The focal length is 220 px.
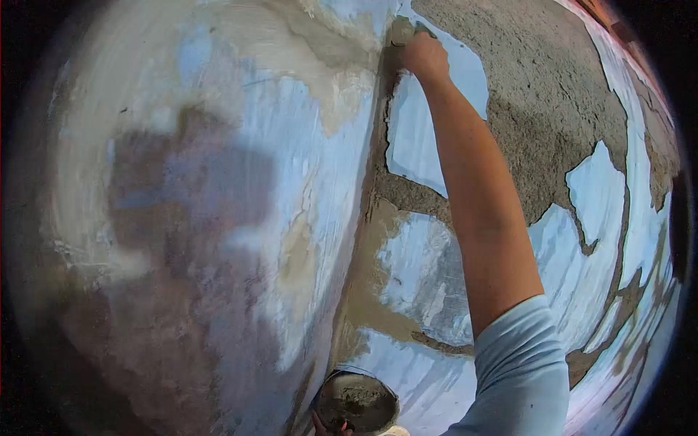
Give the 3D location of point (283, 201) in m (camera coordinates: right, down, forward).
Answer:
(-0.052, -0.021, 0.178)

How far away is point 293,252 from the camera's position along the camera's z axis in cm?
21.9

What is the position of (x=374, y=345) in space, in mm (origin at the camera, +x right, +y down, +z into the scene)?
(82, 352, 594)

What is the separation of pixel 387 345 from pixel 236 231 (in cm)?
60.0

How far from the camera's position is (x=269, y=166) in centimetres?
14.8

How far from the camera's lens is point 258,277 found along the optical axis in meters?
0.17

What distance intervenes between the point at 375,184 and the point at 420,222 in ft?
0.44

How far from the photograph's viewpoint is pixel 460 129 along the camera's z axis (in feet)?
0.73

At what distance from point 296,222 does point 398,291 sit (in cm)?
40.8

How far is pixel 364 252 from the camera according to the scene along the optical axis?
21.28 inches

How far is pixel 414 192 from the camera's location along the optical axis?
485mm

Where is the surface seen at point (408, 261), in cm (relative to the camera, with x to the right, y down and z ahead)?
(14.8, 8.4, 51.6)

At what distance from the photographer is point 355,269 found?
55.5 centimetres

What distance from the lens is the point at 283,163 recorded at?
163 millimetres

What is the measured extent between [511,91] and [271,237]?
1.980 feet

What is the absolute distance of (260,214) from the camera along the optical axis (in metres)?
0.15

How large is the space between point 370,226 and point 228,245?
420mm

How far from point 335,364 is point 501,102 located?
914mm
